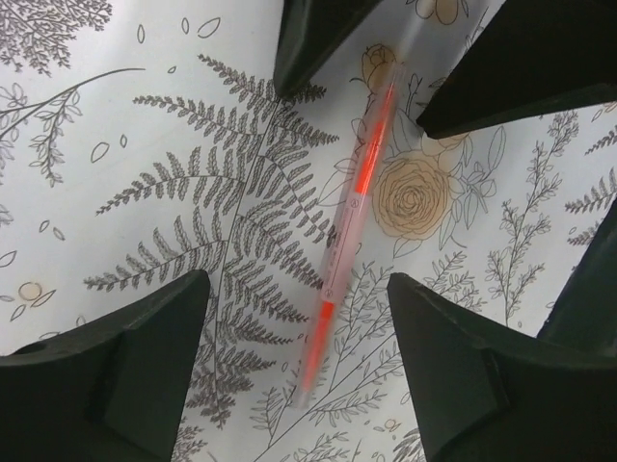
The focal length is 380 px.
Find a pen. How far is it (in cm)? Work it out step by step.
Pixel: (350, 228)
Edge pixels: (301, 407), (395, 65)
Apparent span = √((395 - 301)² + (407 - 65)²) = 355 px
Actual span ≈ 16.1 cm
Depth = focal length · actual span / apparent span = 380 · 16.1 / 355 = 17.2 cm
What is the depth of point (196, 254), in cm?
15.3
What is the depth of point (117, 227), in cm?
14.3
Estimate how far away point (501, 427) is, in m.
0.068
